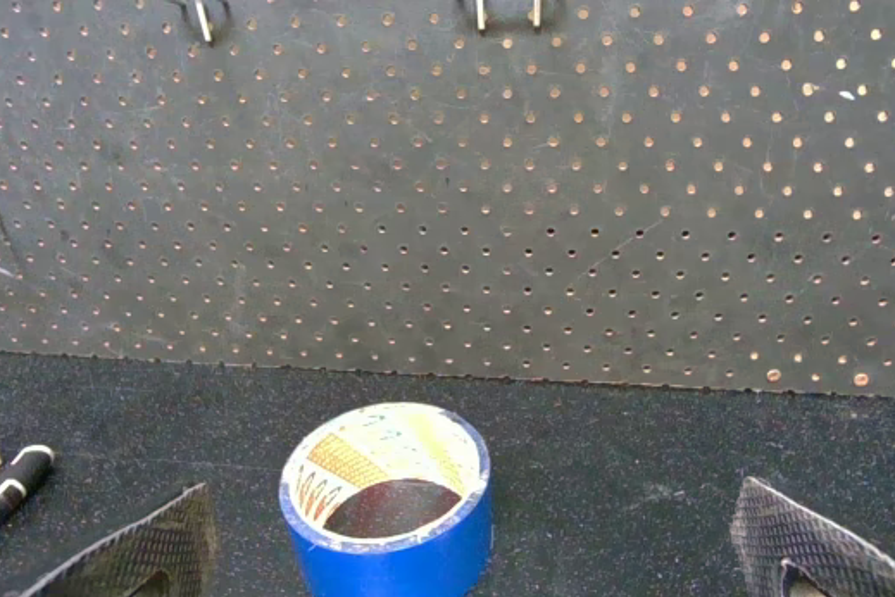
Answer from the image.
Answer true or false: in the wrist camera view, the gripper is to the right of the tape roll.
true
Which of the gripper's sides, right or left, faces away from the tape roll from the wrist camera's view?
right
